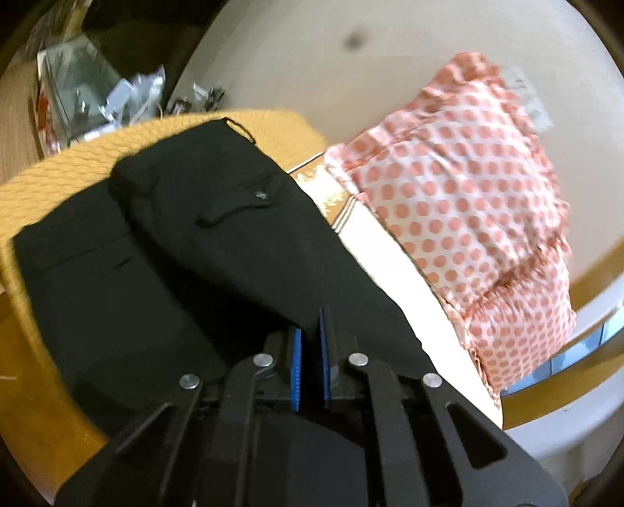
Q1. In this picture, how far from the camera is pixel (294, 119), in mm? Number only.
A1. 446

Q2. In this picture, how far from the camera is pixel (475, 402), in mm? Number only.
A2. 400

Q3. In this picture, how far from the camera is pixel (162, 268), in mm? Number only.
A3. 131

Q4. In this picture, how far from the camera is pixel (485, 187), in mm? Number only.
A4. 365

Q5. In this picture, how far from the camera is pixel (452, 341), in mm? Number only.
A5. 430

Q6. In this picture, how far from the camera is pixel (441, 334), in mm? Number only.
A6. 405

